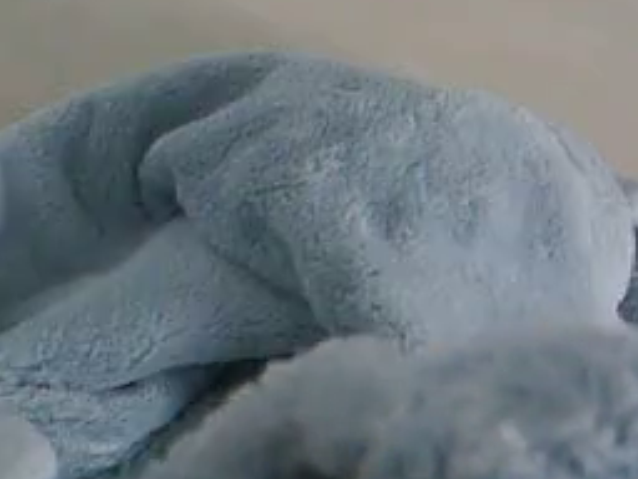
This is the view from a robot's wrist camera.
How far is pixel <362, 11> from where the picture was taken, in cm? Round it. About 44 cm.
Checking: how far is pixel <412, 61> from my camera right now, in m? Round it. Close to 0.43 m.
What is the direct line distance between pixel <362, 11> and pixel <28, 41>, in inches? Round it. ~5 in
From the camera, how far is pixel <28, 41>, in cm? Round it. 41 cm from the camera.
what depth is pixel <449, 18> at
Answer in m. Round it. I'd say 0.44 m.
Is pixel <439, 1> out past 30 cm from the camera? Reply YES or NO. YES
